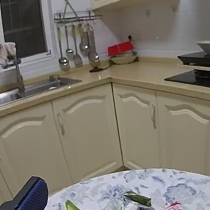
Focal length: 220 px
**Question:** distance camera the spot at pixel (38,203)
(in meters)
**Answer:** 0.104 m

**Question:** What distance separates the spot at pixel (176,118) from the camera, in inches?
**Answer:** 42.7 in

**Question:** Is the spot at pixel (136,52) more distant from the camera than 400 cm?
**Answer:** no

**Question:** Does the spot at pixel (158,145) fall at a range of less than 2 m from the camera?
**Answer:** yes

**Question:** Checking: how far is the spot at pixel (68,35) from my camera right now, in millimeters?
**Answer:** 1885 mm

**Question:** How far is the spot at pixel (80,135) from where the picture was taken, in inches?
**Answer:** 56.6 in

